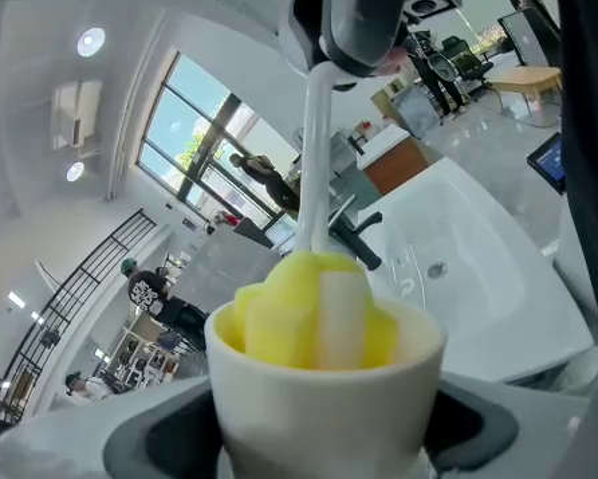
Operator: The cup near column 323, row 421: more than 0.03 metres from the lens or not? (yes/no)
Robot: Yes
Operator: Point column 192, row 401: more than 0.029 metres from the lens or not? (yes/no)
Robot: Yes
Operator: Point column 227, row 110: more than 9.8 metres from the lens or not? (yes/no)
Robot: No
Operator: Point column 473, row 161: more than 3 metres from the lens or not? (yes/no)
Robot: No
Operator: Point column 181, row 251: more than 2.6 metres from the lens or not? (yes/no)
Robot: Yes
